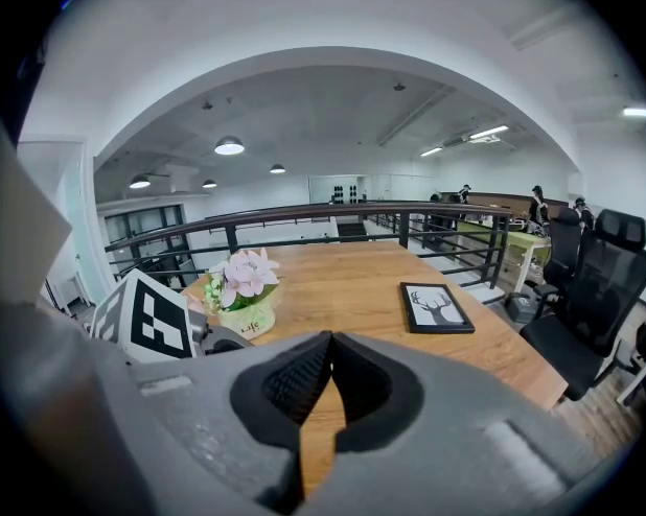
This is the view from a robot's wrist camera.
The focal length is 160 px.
1. Find the distance between the spot at <300, 253> and the camera. (in metres)
The camera is 0.85 m from the spot at <300, 253>.
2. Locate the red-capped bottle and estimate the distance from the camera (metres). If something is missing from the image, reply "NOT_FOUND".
NOT_FOUND
3. Is a flower pot visible? Yes or no?
Yes.
4. Say the depth of the spot at <422, 278>. (in metres)
Somewhere near 0.50 m.
